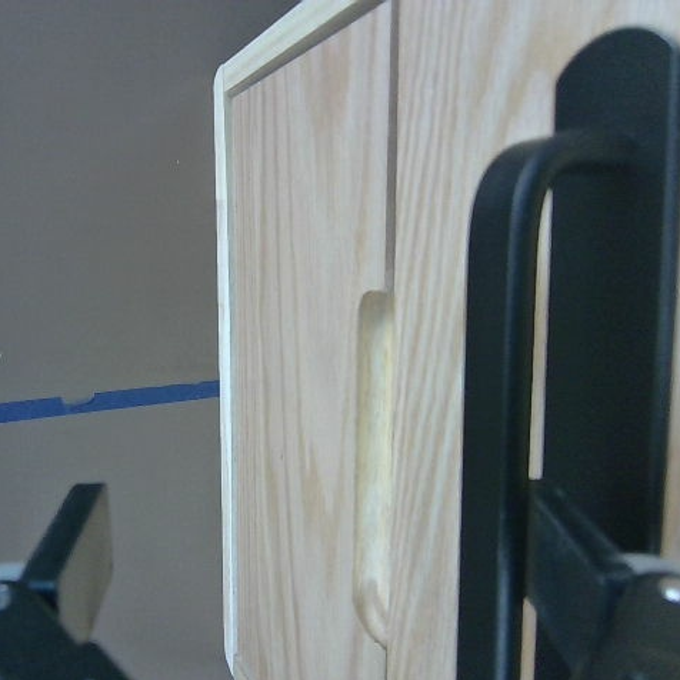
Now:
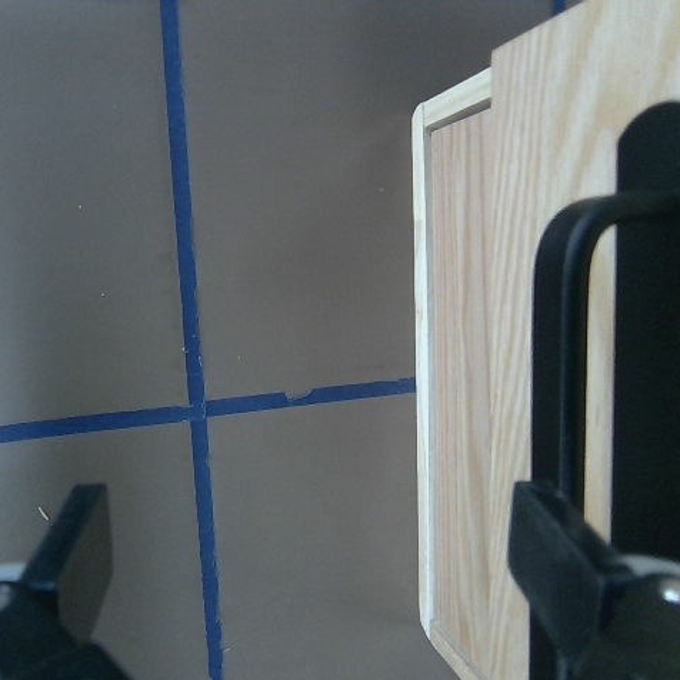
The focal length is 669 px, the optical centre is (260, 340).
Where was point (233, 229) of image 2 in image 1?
out of view
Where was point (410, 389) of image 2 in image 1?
[213, 393]
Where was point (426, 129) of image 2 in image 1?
[226, 95]
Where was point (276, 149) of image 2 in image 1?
[47, 105]
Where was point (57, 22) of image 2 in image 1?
out of view
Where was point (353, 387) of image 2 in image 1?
[145, 391]
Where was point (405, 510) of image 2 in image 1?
[207, 531]
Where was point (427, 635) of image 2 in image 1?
[231, 672]
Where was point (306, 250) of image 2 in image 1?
[86, 229]
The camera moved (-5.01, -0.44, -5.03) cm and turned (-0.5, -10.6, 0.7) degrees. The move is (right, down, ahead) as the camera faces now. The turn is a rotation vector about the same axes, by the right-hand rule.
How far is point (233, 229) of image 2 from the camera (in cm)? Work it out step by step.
Match in image 1: out of view, so can't triangulate
Depth ≈ 37.2 cm
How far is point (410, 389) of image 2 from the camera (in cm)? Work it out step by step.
Match in image 1: (213, 393)
Lens distortion: small
Without the rotation = (213, 393) rotated by (0.5, 10.6, -0.7) degrees = (338, 387)
Shift in x = 338 - 410 = -72 px
Pixels from centre = 338 - 260 = 78 px
Depth = (focal length × move right - pixels from centre × move ahead) / shift = (669 × (-5.01) - 78 × (-5.03)) / (-72) = (-3351.69 - (-392.34)) / (-72) = -2959.35 / (-72) = 41.1 cm
